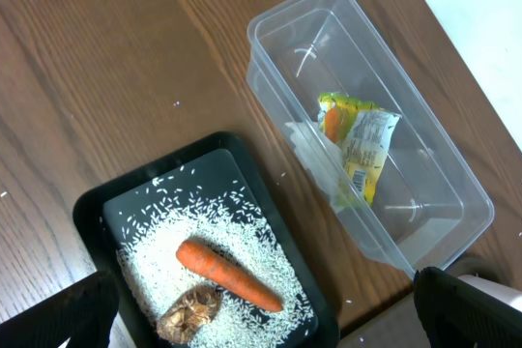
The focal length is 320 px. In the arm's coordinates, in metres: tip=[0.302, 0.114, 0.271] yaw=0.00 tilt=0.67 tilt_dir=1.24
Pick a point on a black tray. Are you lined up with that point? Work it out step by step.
Black tray: pixel (102, 246)
Where the gripper would land if lowered straight down: (206, 243)
Error right in the image ≈ -0.109 m
Error up in the image ≈ -0.002 m
Image right, in the arm's axes = (cos(yaw), sin(yaw)) = (cos(0.00), sin(0.00)) = (1.000, 0.000)
Image up, in the arm's axes = (-sin(yaw), cos(yaw)) = (0.000, 1.000)
Move = error right × image right + error up × image up = -0.109 × (1.000, 0.000) + (-0.002) × (0.000, 1.000) = (-0.109, -0.002) m
New position = tip + move = (0.302, 0.114) + (-0.109, -0.002) = (0.193, 0.112) m
Distance to move = √((-0.109)² + (-0.002)²) = 0.109 m
Lined up (within 0.02 m)? 0.109 ≥ 0.02, so no
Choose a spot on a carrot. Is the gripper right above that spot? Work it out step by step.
Carrot: pixel (197, 256)
Where the gripper would land if lowered straight down: (206, 243)
Error right in the image ≈ -0.010 m
Error up in the image ≈ -0.012 m
Image right, in the arm's axes = (cos(yaw), sin(yaw)) = (cos(0.00), sin(0.00)) = (1.000, 0.000)
Image up, in the arm's axes = (-sin(yaw), cos(yaw)) = (0.000, 1.000)
Move = error right × image right + error up × image up = -0.010 × (1.000, 0.000) + (-0.012) × (0.000, 1.000) = (-0.010, -0.012) m
New position = tip + move = (0.302, 0.114) + (-0.010, -0.012) = (0.292, 0.102) m
Distance to move = √((-0.010)² + (-0.012)²) = 0.016 m
Lined up (within 0.02 m)? 0.016 < 0.02, so yes
